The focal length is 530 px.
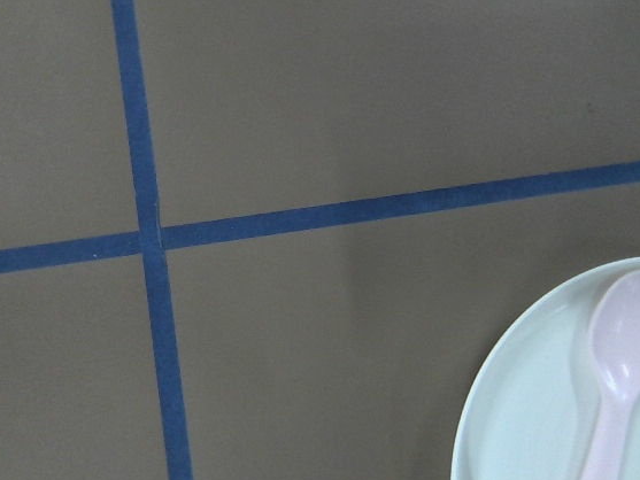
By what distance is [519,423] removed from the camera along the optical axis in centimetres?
23.1

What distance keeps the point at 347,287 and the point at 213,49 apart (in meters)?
0.124

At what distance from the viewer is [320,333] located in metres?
0.238

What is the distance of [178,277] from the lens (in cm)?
23.7

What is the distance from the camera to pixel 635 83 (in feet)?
0.822

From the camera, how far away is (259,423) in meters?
0.234

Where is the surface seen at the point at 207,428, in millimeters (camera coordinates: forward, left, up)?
(233, 49, -82)

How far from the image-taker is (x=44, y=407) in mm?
231

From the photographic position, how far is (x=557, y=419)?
23.1 cm

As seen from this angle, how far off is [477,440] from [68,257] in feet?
0.639

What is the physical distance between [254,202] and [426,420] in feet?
0.408

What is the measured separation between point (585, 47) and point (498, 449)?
0.625 ft

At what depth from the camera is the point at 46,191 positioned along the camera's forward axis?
23.7 cm

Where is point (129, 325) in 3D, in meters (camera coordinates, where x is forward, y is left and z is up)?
(0.235, 0.083, -0.037)

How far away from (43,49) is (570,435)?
0.290 m

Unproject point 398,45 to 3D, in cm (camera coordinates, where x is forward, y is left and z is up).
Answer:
(24.8, -3.6, 9.1)

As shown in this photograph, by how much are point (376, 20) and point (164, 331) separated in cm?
17.2

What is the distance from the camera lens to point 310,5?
24.8 centimetres
